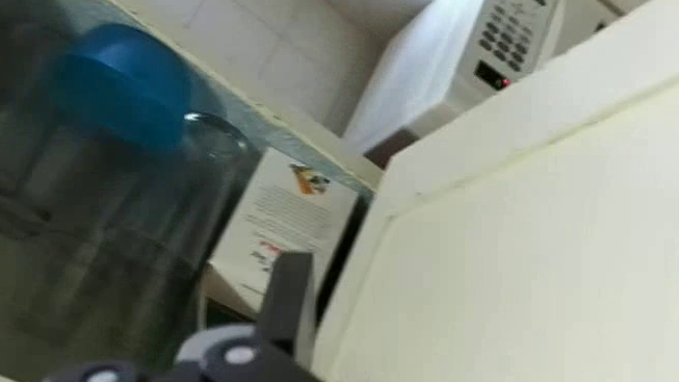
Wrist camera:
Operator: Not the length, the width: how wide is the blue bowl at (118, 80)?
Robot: 10.7 centimeters
